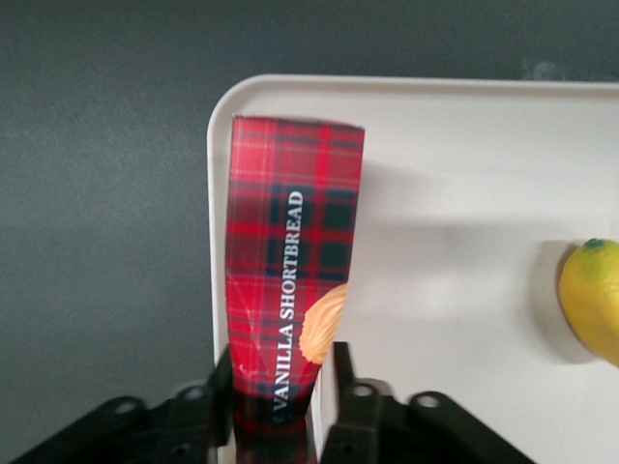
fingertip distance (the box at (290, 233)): 74 millimeters
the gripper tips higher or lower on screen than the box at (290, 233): lower
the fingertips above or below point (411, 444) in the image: above
